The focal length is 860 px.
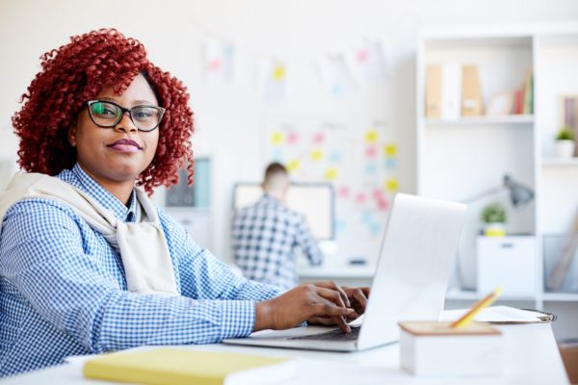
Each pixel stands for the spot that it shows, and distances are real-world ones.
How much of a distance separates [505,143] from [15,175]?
3662 millimetres

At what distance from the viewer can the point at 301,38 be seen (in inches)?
208

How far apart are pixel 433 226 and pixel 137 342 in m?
0.52

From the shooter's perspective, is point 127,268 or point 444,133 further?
point 444,133

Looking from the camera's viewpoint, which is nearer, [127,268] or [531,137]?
[127,268]

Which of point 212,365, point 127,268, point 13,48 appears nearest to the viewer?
point 212,365

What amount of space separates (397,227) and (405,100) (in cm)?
393

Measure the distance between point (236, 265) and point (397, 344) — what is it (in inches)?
134

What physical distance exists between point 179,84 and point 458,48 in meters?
3.23

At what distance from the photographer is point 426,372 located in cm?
111

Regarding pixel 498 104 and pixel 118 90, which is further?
pixel 498 104

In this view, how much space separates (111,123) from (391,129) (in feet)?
11.6

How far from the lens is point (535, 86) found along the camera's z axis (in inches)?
183

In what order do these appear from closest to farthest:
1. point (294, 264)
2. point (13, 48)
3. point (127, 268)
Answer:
point (127, 268)
point (294, 264)
point (13, 48)

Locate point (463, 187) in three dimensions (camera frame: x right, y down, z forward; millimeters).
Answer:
(1018, -31, 4988)

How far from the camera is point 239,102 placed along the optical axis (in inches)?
211

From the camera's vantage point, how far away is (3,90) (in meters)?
5.77

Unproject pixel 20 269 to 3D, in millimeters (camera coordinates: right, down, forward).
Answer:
(-464, 133, 1482)

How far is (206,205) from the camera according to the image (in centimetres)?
529

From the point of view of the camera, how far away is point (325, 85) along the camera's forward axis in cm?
524

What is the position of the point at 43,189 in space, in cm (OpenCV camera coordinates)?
(-46, -1, 161)

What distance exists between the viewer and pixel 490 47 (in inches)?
195

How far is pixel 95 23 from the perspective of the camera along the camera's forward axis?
5633 millimetres
